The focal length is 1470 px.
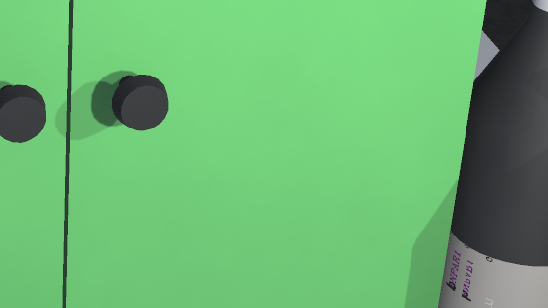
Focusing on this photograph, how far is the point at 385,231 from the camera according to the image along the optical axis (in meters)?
0.824

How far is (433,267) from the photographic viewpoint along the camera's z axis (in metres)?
0.849

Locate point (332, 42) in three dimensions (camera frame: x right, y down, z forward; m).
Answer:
(0.030, -0.057, 0.753)

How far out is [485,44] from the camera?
1.519 metres

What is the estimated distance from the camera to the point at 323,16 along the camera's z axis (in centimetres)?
74.4

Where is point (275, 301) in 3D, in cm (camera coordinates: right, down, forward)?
(0.1, 8.2, 81.8)

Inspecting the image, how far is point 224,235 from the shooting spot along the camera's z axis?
784mm

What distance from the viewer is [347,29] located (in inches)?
29.63

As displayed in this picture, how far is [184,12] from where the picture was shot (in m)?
0.713

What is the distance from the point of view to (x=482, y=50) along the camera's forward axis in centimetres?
150.4

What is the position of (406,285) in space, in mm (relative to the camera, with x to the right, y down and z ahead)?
(76, 76, 848)

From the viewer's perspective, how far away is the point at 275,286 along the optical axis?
32.01 inches
